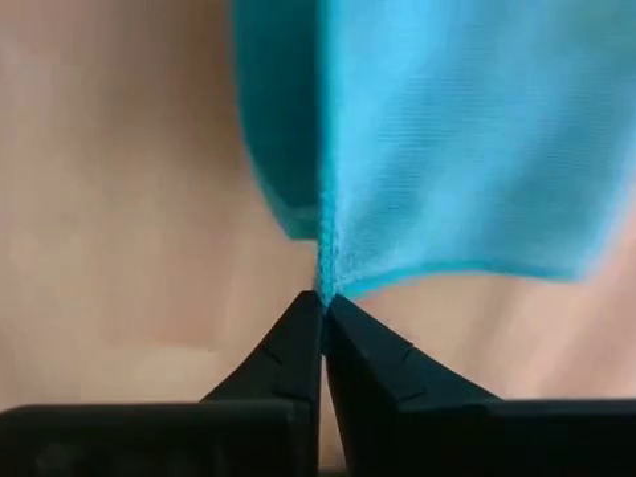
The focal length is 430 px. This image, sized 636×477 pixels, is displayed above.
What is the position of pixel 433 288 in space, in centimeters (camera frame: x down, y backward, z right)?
(2.1, -18.1, 4.8)

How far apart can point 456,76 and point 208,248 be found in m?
0.100

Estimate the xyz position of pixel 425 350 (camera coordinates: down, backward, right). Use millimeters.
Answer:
(51, -198, 49)

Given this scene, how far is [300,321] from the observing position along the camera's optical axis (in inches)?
3.34

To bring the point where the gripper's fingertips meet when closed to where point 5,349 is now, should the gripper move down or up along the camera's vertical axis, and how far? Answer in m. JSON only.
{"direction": "down", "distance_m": 0.022}

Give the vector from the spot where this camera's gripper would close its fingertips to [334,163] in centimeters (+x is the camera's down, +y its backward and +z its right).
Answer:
(-4.3, -3.3, 0.2)

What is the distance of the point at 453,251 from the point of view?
6.86 inches

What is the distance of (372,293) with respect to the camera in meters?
0.175

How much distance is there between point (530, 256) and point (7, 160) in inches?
7.64

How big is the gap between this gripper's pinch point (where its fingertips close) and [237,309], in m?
0.066

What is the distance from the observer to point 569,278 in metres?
0.196

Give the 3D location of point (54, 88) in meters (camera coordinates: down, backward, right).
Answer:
(-0.042, -0.116, -0.074)

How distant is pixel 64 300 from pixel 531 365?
0.213 m

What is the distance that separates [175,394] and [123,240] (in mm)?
75

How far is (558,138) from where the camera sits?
15.9 centimetres

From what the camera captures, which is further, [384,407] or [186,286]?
[186,286]

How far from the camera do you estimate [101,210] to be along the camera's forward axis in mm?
135

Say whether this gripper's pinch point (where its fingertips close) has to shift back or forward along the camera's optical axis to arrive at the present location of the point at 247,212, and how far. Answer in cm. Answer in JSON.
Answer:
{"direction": "forward", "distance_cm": 3.7}

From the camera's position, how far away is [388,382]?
2.53 inches

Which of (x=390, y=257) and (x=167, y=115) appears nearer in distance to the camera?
(x=167, y=115)

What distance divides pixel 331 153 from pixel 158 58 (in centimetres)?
5.9

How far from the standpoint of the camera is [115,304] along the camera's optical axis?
15.2cm

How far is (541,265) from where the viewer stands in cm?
18.8

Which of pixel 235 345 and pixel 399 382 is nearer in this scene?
pixel 399 382

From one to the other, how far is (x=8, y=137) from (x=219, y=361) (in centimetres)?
10.9

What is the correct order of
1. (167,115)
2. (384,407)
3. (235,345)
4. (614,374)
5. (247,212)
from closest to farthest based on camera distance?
1. (384,407)
2. (167,115)
3. (247,212)
4. (235,345)
5. (614,374)

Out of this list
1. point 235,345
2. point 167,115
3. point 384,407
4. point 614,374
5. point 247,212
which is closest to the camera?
point 384,407
